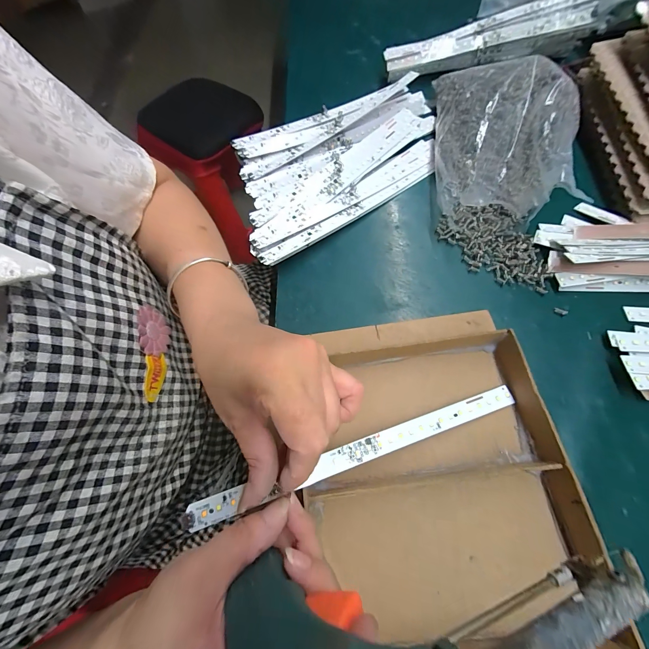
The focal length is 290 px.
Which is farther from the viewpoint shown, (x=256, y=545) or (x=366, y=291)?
(x=366, y=291)

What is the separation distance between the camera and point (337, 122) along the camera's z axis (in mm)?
407

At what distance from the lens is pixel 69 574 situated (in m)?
0.17

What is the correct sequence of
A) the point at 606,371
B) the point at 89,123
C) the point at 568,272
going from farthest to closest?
the point at 568,272 > the point at 606,371 > the point at 89,123

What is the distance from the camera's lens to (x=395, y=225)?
35.8 cm

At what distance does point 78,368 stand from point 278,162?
0.34 meters

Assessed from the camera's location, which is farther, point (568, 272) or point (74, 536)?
point (568, 272)

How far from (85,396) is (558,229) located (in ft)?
1.51

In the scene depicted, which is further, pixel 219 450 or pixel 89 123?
pixel 219 450

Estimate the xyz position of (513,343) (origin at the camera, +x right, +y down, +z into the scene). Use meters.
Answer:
(0.170, 0.017, 0.257)

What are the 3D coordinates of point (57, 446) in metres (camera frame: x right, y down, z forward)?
(-0.144, 0.065, 0.154)

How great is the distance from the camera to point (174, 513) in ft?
0.98

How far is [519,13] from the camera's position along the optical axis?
0.41 metres

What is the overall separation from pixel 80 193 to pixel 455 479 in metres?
0.37

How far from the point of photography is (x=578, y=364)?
27.4cm

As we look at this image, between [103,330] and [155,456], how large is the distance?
101mm

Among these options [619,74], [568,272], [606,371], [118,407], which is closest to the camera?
[118,407]

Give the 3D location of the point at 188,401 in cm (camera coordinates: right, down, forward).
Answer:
(-11.9, 6.7, 25.1)

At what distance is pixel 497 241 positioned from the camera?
0.33 m

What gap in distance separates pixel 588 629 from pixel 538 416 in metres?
0.16

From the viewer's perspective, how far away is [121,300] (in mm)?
202

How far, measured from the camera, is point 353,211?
35.7cm

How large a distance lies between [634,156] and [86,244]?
1.733ft
